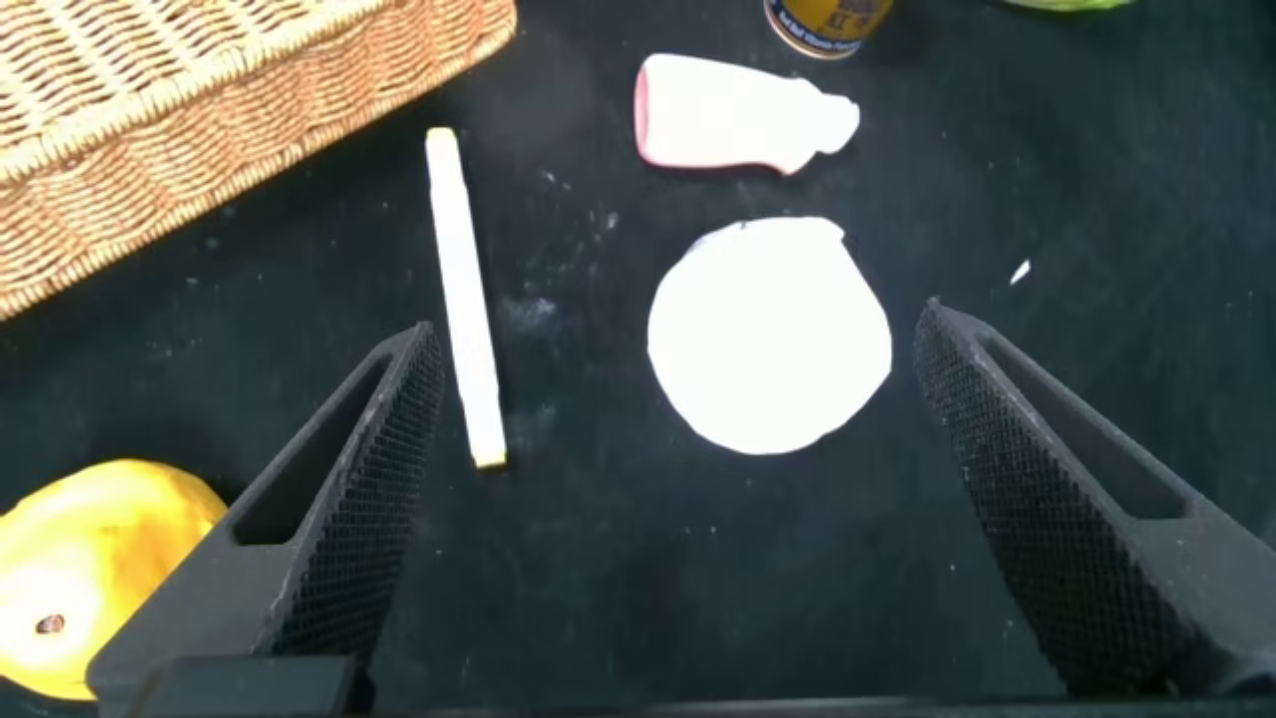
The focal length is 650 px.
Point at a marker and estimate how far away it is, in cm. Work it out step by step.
Pixel: (463, 290)
Edge pixels: (437, 127), (491, 468)
Span in the image = √((491 - 437)² + (468 - 127)²) = 345 px
Actual span ≈ 15.3 cm
Distance from the camera = focal length × actual span / span in the image = 650 × 15.3 / 345 = 28.8 cm
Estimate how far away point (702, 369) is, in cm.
27.6
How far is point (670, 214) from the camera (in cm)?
31.8
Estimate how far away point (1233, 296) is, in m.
0.391
